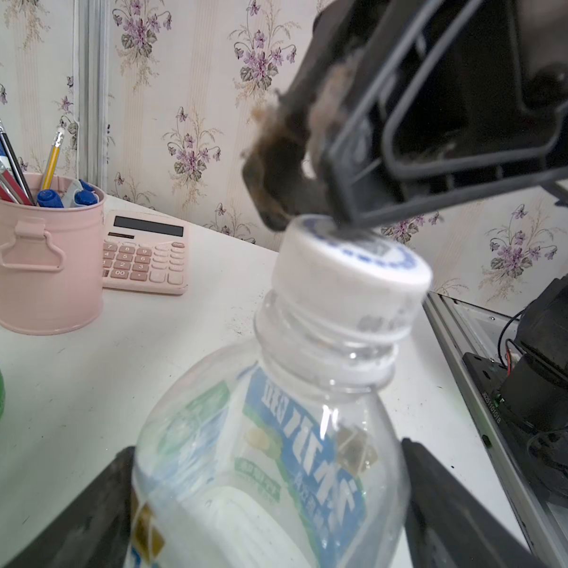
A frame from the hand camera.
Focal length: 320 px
Prompt: From the camera's view, the space between the calculator at [145, 256] and the pink pen cup at [47, 265] lies on which side of the calculator at [145, 256], left or right?
Response: left

Prompt: In a left-right mirrored copy of the photo, which side of the pink pen cup at [47, 265] is the calculator at [145, 256] on, left or right?
Response: left

Prompt: If a function returns true when its first argument is nearer the camera, does `check(the pink pen cup at [47, 265], the calculator at [145, 256])` return true?
Response: yes

